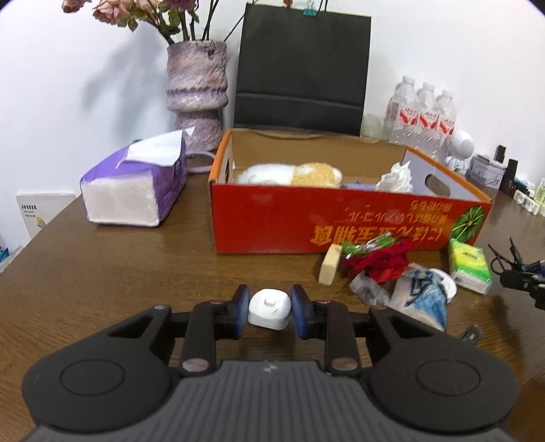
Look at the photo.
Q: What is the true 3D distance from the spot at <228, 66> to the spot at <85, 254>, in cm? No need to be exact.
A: 49
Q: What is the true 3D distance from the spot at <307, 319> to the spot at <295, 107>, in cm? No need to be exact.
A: 45
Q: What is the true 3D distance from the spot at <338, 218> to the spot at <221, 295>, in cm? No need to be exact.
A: 12
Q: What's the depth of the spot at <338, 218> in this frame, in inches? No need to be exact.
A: 8
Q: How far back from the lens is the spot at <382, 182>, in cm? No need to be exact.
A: 28
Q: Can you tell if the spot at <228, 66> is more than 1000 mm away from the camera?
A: no
